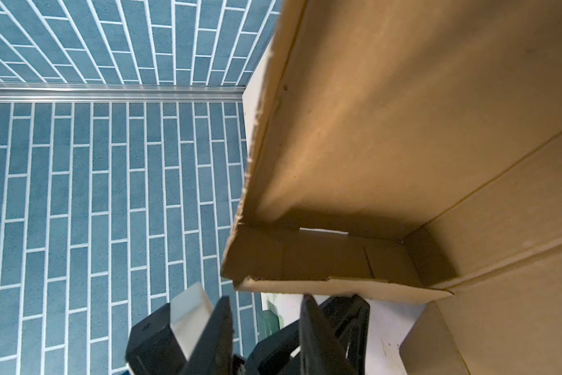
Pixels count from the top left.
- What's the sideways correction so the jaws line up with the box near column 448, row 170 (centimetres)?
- 10.5 centimetres right
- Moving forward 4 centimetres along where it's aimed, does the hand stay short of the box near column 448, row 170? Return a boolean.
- true
